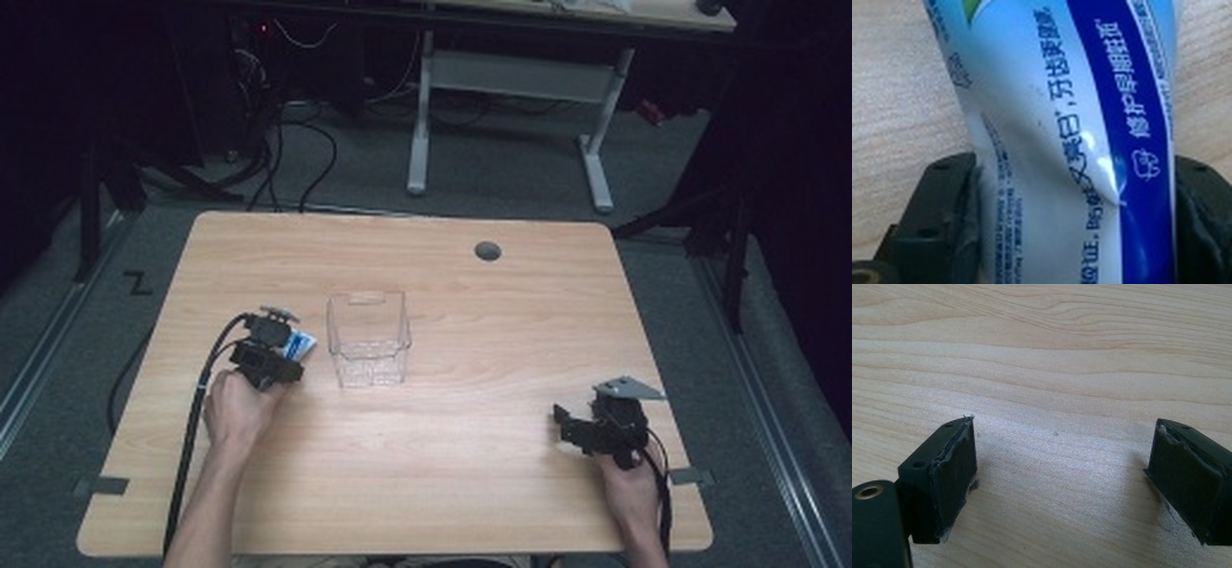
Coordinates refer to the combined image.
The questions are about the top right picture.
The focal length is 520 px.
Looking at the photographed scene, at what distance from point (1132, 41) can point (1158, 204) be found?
0.092 feet

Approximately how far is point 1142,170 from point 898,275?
38 millimetres

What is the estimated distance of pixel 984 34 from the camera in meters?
0.086

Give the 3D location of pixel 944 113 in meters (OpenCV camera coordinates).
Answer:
(-0.022, -0.006, 0.118)

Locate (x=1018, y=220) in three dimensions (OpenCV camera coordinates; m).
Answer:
(-0.004, 0.013, 0.084)

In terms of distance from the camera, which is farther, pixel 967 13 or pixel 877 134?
pixel 877 134

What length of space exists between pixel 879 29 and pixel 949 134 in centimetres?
3.1

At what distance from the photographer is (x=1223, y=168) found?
113mm

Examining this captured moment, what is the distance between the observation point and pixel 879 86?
11.9 centimetres

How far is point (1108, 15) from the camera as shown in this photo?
0.091 metres

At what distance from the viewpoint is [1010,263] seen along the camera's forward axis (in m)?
0.080

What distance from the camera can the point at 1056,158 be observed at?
81 millimetres

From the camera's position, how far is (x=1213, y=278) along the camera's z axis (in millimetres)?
71

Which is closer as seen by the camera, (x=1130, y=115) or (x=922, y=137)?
(x=1130, y=115)

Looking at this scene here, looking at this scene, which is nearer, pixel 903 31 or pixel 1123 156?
pixel 1123 156

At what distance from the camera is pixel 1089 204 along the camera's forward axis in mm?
78
